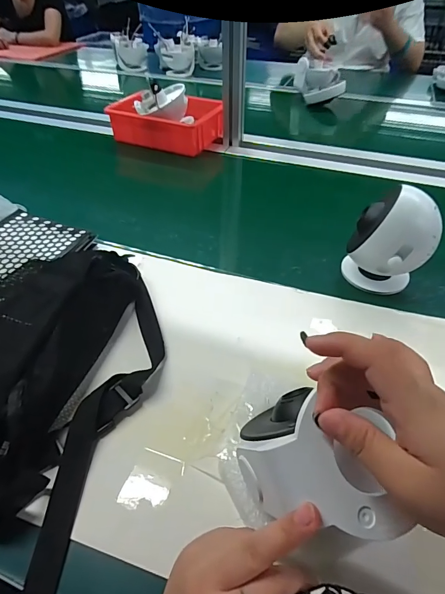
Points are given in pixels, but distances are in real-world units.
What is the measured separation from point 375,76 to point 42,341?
153.0cm

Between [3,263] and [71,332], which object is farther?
[3,263]

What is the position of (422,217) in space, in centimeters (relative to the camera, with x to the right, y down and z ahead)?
(24.0, -9.6, 43.7)

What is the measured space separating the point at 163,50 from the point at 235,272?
2.629ft

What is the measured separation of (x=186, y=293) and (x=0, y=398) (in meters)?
0.246

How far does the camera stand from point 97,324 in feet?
1.369

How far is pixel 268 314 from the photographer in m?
0.475

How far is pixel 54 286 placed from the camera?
0.420 m

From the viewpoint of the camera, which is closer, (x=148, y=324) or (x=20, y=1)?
(x=148, y=324)

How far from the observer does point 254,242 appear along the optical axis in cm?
105.9

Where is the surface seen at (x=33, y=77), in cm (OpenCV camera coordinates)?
(-86.7, -100.6, 167.0)

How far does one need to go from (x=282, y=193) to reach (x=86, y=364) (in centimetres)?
75.1

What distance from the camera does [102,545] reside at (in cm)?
29.2

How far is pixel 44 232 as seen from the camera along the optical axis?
53.9cm

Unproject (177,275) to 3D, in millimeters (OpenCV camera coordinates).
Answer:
(-65, -31, 529)

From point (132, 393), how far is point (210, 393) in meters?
0.080

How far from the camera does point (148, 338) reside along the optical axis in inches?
16.71

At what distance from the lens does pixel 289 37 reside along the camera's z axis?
121.1cm

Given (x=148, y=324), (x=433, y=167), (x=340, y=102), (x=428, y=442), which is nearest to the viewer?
(x=428, y=442)

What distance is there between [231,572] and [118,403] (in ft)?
0.658

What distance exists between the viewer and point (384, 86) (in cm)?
139.5

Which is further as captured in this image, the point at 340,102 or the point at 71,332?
the point at 340,102

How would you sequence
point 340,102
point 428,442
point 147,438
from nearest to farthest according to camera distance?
point 428,442 < point 147,438 < point 340,102
